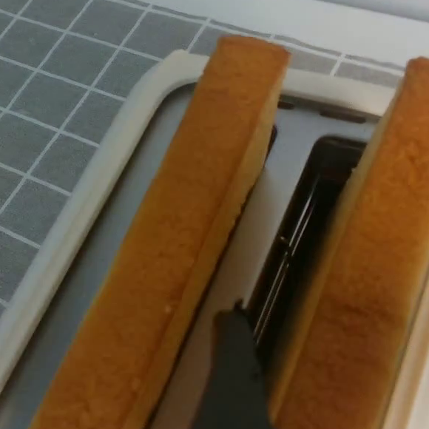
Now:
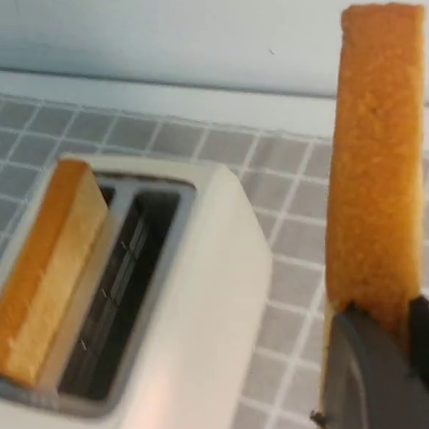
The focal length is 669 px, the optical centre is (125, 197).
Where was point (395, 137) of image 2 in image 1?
moved
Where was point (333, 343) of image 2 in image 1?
on the gripper
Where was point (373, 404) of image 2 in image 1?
on the gripper
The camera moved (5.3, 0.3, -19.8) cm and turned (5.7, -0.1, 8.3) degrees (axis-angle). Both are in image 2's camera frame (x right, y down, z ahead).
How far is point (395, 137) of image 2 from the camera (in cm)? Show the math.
Same point in image 1: it moved, so can't triangulate
Estimated depth ≈ 10.7 cm
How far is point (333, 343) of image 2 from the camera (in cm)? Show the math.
Same point in image 1: it moves with the camera, so can't triangulate
Estimated depth ≈ 10.8 cm
